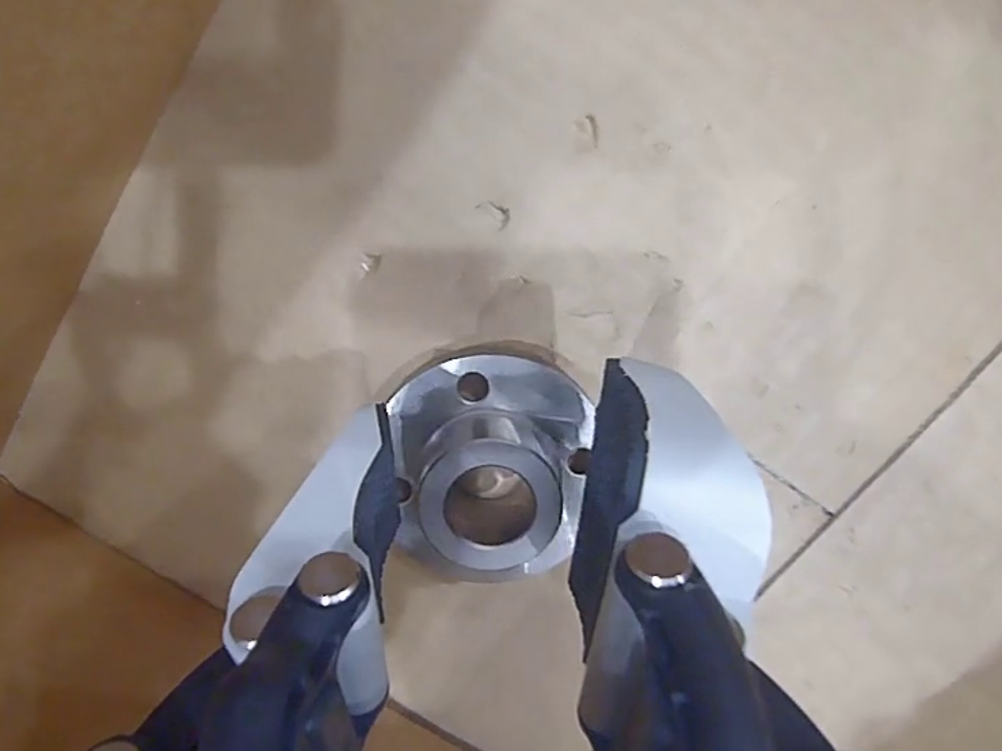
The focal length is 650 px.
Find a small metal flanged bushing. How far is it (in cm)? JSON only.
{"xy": [491, 437], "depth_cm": 12.8}
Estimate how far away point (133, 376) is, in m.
0.150
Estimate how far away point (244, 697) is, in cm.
7.3
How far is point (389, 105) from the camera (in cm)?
13.1
